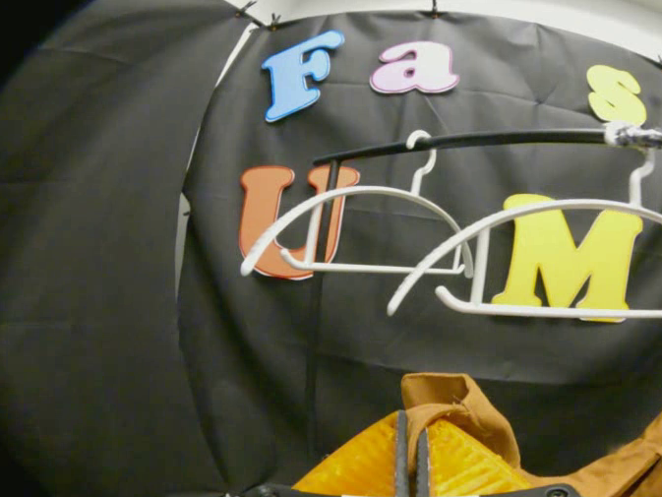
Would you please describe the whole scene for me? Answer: Two white hangers hang from a black rail in front of a creased black backdrop decorated with large colourful letters. Brown fabric lies near the bottom of the view, where the yellow-orange fingers of a gripper are also visible.
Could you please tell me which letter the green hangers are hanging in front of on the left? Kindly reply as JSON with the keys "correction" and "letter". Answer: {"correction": "The hangers are white, not green.", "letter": "U"}
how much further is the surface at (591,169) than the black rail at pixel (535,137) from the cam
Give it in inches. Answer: 10.5
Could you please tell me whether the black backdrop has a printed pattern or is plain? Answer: Plain, with some creases
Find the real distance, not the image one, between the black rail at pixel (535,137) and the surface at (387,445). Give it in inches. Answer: 11.4
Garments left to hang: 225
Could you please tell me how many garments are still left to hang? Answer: 225 garments
